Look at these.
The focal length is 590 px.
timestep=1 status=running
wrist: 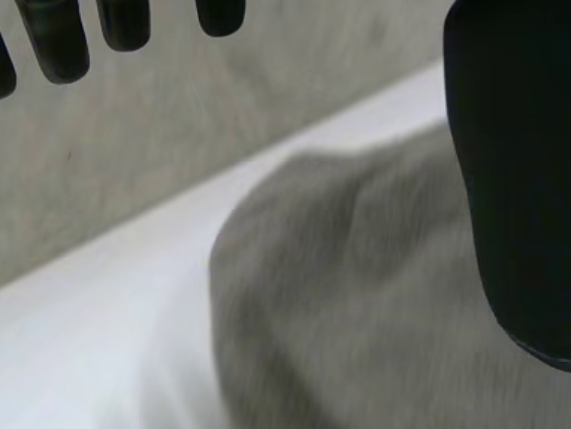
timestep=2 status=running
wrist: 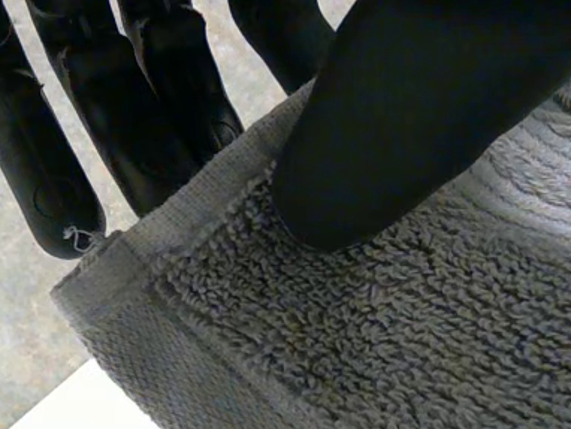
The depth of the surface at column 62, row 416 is 41.8 cm.
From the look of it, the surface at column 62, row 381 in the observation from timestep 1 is 37.5 cm from the camera.
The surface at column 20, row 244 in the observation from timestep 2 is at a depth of 47.3 cm.
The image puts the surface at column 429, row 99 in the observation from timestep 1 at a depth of 66.6 cm.
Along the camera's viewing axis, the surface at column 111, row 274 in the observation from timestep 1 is 54.7 cm out.
